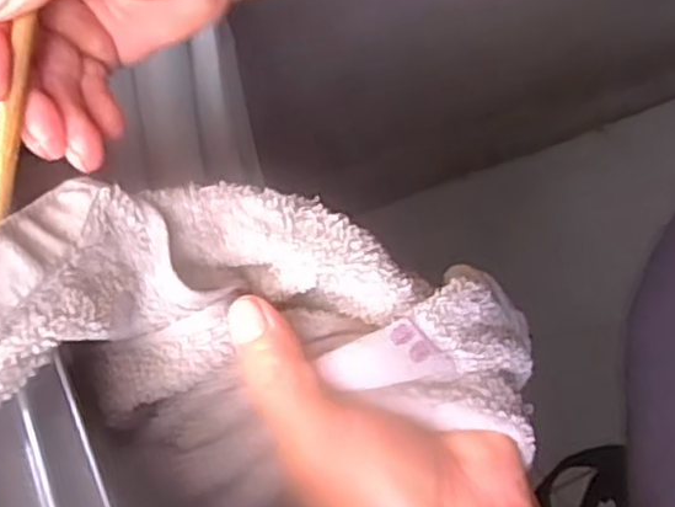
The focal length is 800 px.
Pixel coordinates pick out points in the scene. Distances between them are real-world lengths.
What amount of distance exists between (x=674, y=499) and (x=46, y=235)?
8.29 inches

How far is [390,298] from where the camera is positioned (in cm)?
27.4

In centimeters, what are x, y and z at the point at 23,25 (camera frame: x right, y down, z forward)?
(-10.3, -7.5, 26.5)

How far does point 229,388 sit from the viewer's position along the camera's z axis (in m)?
0.281

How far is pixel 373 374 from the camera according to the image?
263 millimetres

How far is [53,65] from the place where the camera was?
0.290 metres

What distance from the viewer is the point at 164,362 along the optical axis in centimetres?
27.5

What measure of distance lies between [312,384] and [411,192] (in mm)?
1758

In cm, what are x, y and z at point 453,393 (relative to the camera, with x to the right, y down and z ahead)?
(3.9, 4.8, 27.2)

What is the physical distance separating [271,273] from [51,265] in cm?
7.4

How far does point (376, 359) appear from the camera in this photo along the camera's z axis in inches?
10.31

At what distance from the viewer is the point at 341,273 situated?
10.72 inches

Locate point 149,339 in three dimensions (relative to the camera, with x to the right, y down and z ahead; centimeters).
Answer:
(-6.5, 3.0, 28.1)

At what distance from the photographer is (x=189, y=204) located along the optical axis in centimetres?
28.3

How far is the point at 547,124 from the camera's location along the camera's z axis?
2032 mm

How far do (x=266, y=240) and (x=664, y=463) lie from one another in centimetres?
14.7

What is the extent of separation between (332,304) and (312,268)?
23 mm

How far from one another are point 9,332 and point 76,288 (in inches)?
0.96
